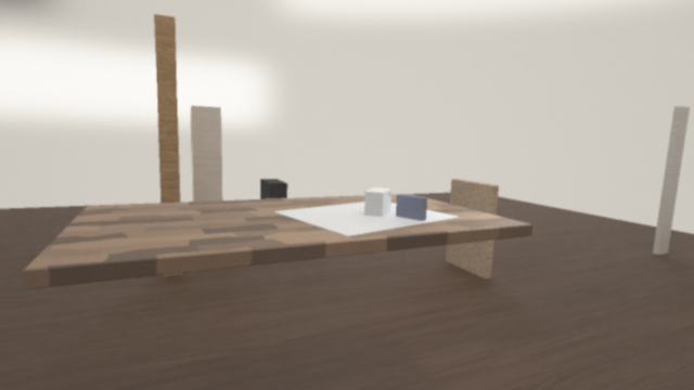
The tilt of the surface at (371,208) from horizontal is 90°.
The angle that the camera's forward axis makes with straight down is 82°.
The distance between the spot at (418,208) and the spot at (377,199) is 104 mm.
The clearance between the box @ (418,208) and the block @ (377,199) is 29 mm.
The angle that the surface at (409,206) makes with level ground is 90°.
